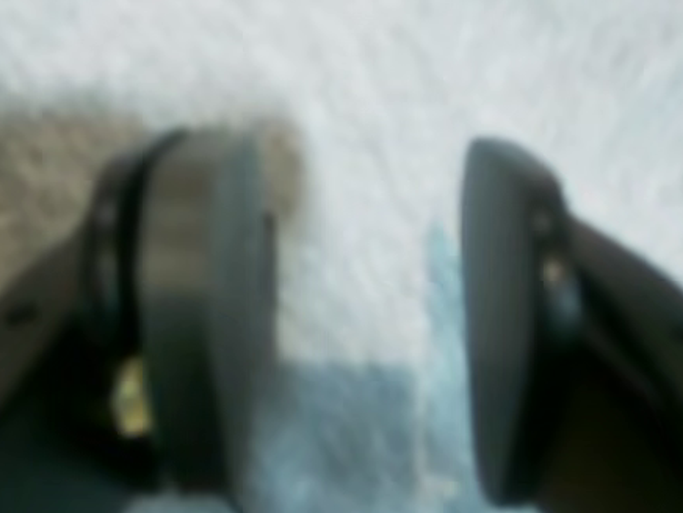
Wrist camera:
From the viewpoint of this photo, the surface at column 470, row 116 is 7.2 inches away.
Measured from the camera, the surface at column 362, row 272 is 6.5 inches away.
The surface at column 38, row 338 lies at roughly 3.2 inches from the camera.
